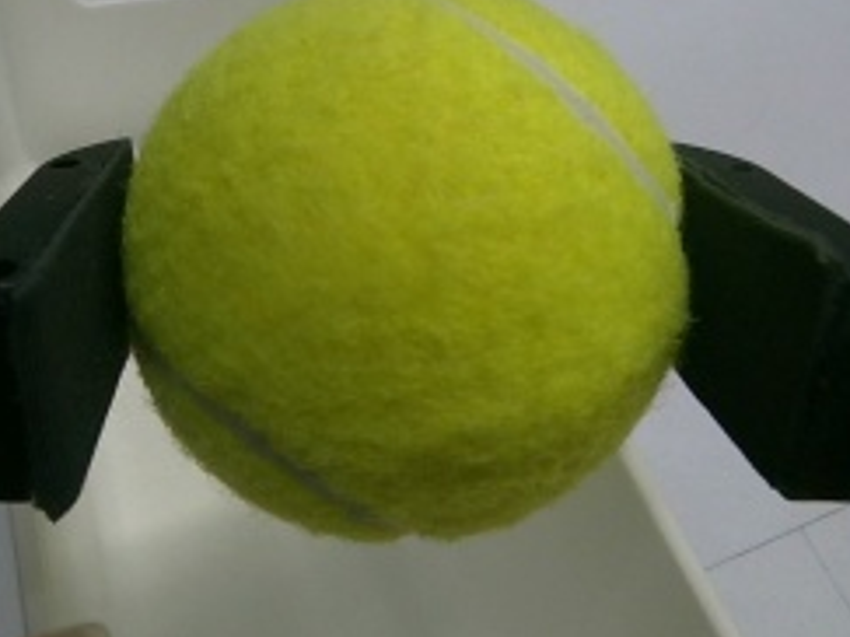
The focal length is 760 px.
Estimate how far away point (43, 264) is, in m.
0.077
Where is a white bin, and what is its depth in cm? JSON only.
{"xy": [571, 596], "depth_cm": 14.5}
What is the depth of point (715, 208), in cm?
9.2
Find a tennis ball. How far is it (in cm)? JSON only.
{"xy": [400, 250], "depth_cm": 7.6}
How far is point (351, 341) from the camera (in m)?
0.078
